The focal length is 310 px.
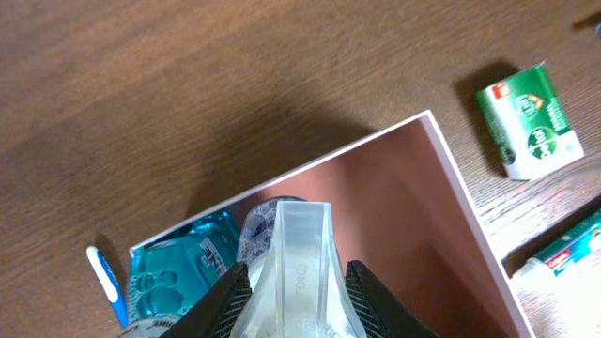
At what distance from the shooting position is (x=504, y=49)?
279mm

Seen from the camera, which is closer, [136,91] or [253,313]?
[253,313]

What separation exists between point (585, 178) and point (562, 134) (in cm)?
6.6

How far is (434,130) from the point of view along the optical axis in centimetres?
18.2

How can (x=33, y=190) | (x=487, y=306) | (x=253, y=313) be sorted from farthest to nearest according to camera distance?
1. (x=33, y=190)
2. (x=487, y=306)
3. (x=253, y=313)

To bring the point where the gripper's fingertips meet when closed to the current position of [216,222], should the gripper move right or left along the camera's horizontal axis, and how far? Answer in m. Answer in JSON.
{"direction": "left", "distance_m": 0.062}

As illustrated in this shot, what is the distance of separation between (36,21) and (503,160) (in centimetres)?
42.4

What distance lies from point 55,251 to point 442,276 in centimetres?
33.6

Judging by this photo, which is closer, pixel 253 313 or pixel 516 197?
pixel 253 313

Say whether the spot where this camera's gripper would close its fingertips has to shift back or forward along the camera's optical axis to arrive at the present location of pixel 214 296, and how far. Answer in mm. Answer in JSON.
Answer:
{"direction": "back", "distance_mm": 25}

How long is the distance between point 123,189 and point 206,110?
0.321 ft

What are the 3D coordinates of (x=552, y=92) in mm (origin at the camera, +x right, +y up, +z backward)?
(211, 64, -253)

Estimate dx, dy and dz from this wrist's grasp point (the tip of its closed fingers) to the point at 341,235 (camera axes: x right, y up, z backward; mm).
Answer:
(36, -24, -173)

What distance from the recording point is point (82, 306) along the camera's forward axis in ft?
0.842

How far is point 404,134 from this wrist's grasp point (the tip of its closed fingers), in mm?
158

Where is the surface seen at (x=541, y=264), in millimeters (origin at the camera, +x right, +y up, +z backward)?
(206, -82, -259)

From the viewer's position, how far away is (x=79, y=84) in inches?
10.22

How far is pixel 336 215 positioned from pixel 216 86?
0.154m

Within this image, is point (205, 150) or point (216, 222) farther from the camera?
point (205, 150)

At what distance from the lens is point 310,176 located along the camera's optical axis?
267mm

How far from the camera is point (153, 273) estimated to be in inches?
5.20

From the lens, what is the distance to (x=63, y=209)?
257 millimetres

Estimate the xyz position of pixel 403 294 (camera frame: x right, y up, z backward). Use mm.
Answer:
(91, -111, -270)

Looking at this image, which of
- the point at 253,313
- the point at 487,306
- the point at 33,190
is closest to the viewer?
the point at 253,313

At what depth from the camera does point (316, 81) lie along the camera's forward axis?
10.63 inches

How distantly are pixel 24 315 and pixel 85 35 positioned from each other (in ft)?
0.799

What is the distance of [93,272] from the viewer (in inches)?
10.13
